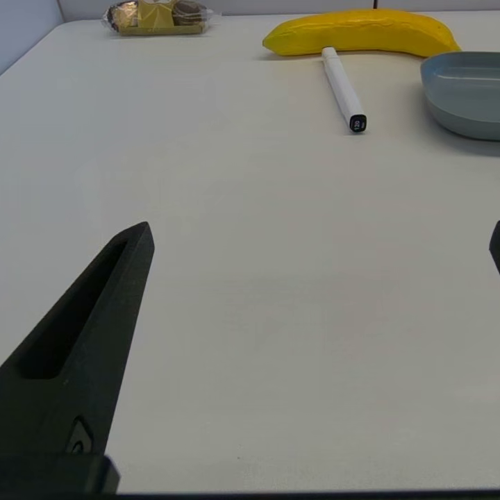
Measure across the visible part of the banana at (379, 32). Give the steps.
Real size ≈ 18.0 cm
Edge pixels: (271, 32), (451, 33)
Size in pixels = √((451 − 271)² + (33 − 32)²) = 180 px
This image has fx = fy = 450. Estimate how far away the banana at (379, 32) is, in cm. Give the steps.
Distance from the camera = focal length × real size ÷ size in pixels = 450 × 18.0 ÷ 180 = 45.0 cm
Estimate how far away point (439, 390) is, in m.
0.193
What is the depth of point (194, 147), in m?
0.348
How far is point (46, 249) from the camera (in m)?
0.270
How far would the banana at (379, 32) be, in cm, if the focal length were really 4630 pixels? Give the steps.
Distance from the camera = focal length × real size ÷ size in pixels = 4630 × 18.0 ÷ 180 = 463.0 cm
